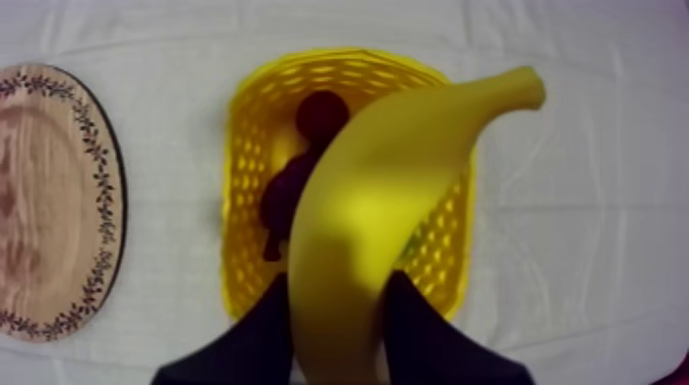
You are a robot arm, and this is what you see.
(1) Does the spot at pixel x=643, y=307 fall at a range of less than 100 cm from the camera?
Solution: yes
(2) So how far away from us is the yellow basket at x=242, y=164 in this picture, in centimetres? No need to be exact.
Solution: 29 cm
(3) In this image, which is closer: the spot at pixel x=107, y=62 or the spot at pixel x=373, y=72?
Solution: the spot at pixel x=373, y=72
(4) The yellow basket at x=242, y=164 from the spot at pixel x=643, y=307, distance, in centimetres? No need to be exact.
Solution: 55 cm
